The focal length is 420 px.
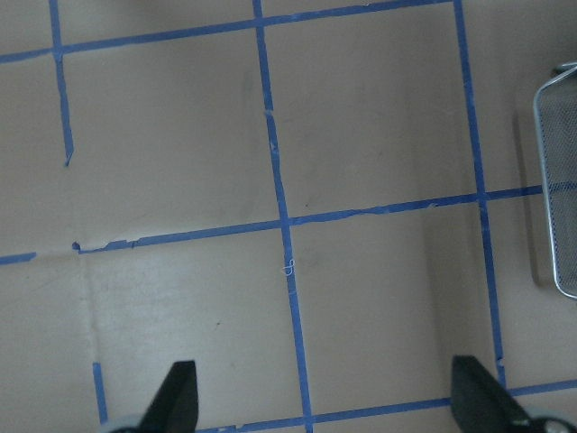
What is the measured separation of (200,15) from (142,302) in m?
0.346

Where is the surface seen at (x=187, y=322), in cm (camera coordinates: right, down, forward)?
(-12.3, 12.5, 50.2)

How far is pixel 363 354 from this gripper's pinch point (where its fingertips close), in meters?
0.368

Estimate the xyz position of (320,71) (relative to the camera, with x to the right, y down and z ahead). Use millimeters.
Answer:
(36, -172, 494)

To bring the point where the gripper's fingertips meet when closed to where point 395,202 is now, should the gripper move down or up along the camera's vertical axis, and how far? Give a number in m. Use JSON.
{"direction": "up", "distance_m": 0.076}

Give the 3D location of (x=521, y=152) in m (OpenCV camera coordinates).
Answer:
(0.275, -0.078, 0.496)

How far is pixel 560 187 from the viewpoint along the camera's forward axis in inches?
19.26

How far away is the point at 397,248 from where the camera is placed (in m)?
0.500

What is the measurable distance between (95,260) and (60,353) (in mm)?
120

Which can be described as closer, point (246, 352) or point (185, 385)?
point (185, 385)

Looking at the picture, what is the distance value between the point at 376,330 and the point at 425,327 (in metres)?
0.059

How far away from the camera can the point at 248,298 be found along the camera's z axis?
502 millimetres

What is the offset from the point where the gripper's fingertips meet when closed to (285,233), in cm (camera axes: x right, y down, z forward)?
(-1.7, -3.9, 33.9)

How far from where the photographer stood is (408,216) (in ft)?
1.638

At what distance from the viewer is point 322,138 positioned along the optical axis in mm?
496

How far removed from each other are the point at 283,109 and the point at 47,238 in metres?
0.320

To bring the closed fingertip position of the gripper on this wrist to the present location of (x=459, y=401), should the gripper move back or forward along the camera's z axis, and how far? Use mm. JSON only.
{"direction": "back", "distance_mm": 21}

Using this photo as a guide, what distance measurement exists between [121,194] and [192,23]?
218mm

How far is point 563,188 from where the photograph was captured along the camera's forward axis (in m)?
0.489

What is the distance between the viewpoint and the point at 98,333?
50.1cm

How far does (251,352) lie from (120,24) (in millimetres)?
418

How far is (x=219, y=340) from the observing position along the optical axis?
0.503 m

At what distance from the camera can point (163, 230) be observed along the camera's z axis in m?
0.499

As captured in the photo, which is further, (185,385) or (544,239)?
(544,239)
